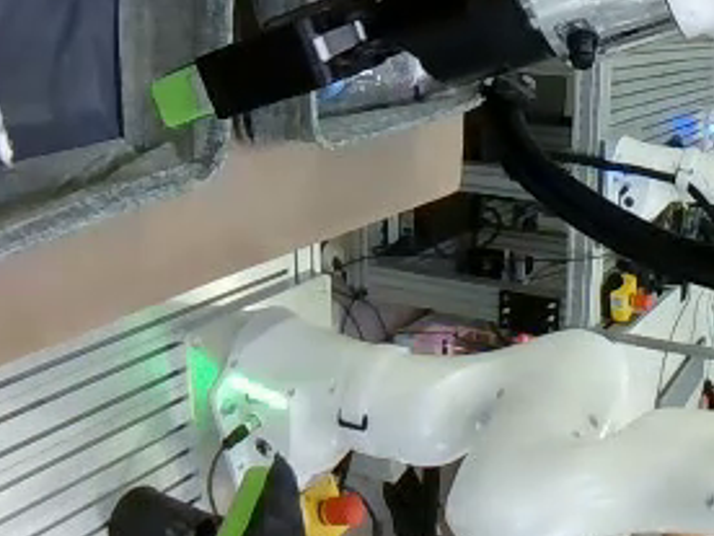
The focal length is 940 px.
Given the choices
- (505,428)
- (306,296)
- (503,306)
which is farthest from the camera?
(503,306)

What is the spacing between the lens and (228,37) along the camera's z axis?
1.989 feet

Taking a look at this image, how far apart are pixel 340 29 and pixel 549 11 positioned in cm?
8.2

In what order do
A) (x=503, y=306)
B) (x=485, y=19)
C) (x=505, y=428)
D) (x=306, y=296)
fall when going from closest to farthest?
1. (x=485, y=19)
2. (x=505, y=428)
3. (x=306, y=296)
4. (x=503, y=306)

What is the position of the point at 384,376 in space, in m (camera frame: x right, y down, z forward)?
(0.025, 0.105, 0.903)

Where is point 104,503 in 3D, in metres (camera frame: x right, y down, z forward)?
(-0.250, 0.227, 0.881)

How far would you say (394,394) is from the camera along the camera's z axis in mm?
886

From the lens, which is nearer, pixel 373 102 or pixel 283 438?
pixel 373 102

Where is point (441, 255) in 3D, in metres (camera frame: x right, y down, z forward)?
(0.215, -0.033, 2.407)

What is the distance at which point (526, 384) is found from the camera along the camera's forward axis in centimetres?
84.9

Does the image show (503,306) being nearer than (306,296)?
No

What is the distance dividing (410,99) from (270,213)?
0.187 m

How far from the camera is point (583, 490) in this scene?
0.748 m

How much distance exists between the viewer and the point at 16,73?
559 mm

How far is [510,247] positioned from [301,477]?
1.819 metres

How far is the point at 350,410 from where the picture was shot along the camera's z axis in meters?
0.900

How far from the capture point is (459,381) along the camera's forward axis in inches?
34.56

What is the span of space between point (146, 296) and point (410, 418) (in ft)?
0.974

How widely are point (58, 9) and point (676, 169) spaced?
1.528 meters

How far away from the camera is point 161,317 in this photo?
36.18 inches

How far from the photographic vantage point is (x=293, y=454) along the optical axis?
0.957m

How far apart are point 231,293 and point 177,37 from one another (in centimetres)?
40.5

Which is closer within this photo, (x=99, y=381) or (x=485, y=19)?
(x=485, y=19)
